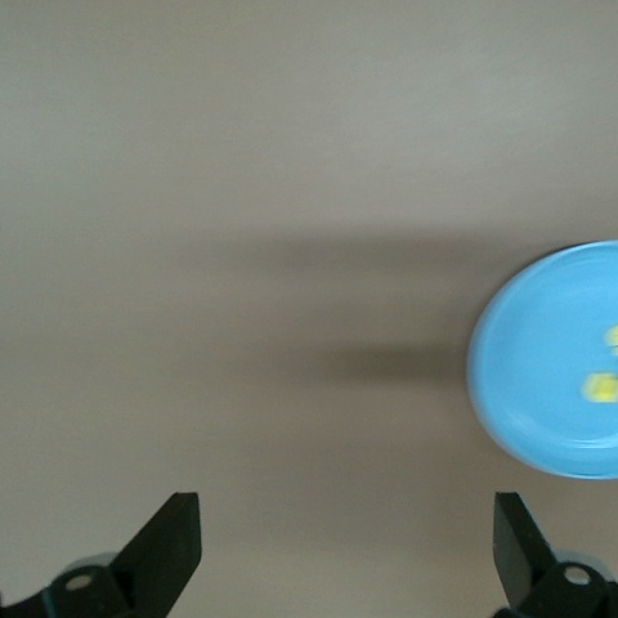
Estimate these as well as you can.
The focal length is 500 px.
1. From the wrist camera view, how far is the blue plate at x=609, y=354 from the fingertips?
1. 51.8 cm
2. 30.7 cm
2.
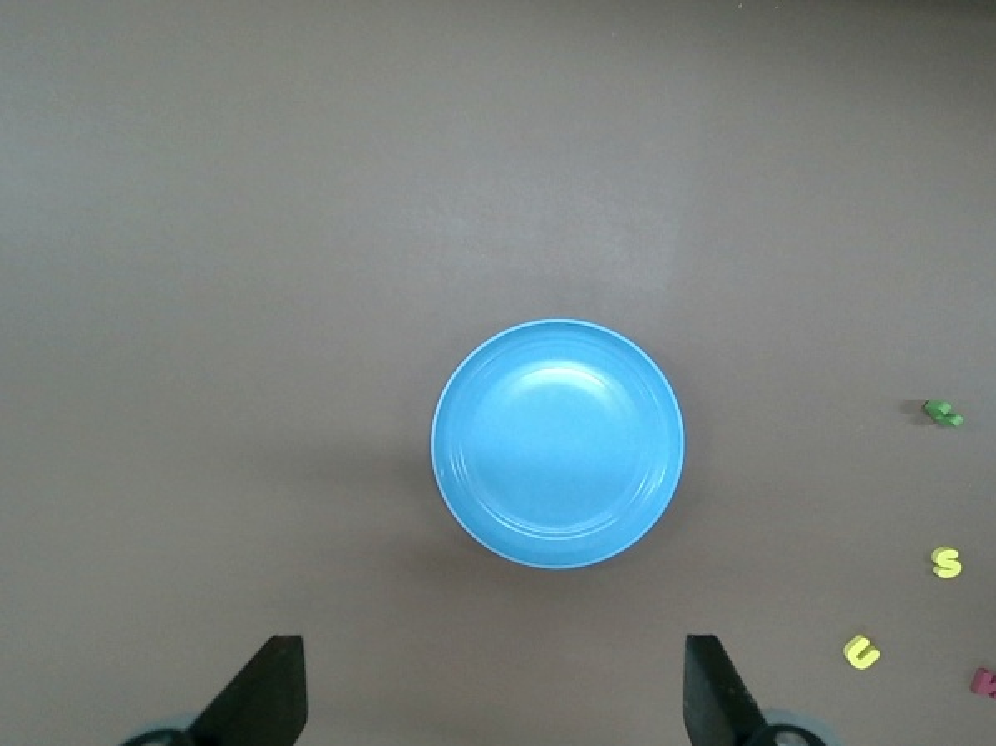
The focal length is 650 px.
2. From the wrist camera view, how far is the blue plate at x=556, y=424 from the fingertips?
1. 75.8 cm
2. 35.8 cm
2.
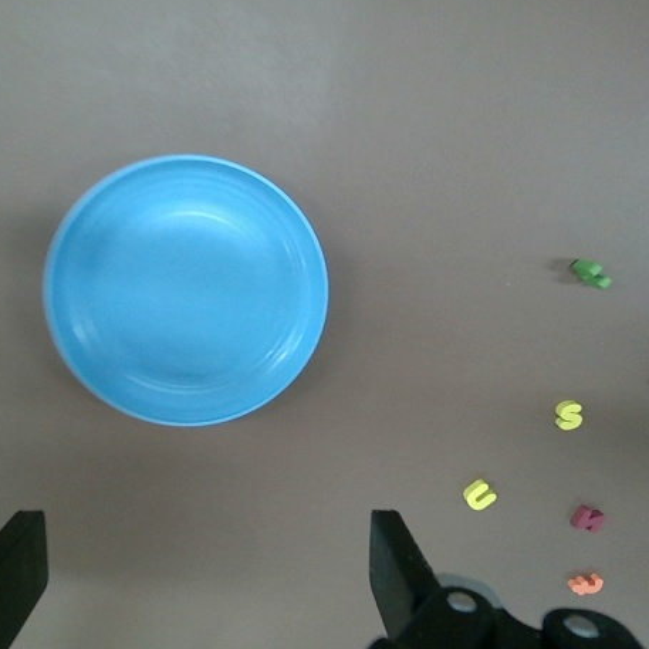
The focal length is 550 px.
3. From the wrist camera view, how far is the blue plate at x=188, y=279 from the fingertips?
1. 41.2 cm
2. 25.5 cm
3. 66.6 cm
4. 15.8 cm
2.
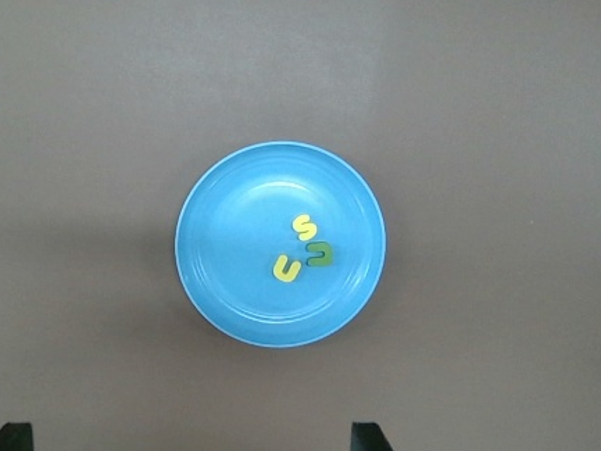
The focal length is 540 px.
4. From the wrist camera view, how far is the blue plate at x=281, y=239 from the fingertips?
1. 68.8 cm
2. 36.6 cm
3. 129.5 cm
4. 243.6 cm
2.
